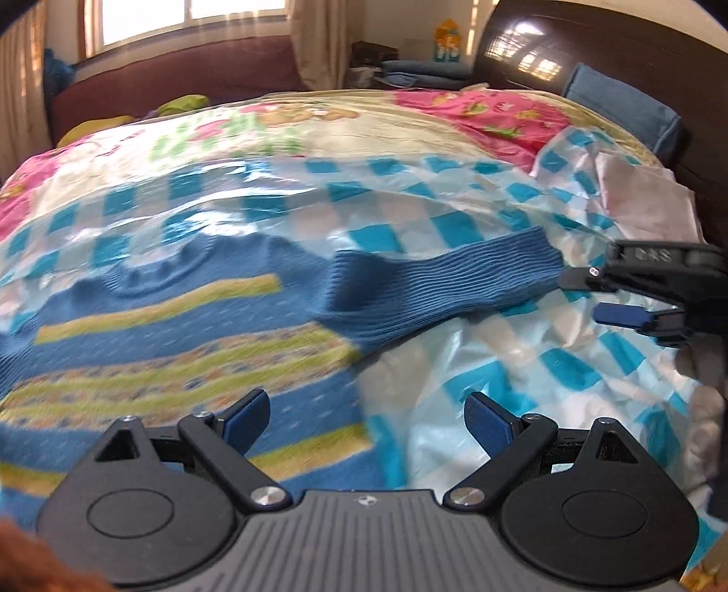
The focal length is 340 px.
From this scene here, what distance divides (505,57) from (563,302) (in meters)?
1.31

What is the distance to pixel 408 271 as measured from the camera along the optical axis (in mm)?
321

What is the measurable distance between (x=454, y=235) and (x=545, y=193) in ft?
0.83

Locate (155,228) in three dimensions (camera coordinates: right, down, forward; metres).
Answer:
(-0.277, -0.114, 0.374)

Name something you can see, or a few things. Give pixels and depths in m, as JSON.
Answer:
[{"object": "blue striped sweater", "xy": [191, 328], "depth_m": 0.261}, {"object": "sleeve", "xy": [446, 285], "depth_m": 0.318}]

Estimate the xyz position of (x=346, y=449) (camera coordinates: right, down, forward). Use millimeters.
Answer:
(-13, 85, 204)

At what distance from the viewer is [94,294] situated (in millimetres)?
275

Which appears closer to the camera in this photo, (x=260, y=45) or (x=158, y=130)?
(x=158, y=130)

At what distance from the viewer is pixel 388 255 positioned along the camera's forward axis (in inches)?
14.01

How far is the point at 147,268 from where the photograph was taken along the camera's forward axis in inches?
12.22

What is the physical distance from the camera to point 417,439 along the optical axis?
22.2 cm

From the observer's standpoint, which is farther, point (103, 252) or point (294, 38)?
point (294, 38)

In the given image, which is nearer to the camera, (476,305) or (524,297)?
(476,305)

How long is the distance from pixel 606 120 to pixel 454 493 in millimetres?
991

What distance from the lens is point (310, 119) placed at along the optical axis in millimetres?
743

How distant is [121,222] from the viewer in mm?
378

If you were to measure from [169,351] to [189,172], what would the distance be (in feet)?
1.12

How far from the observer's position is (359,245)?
365 mm
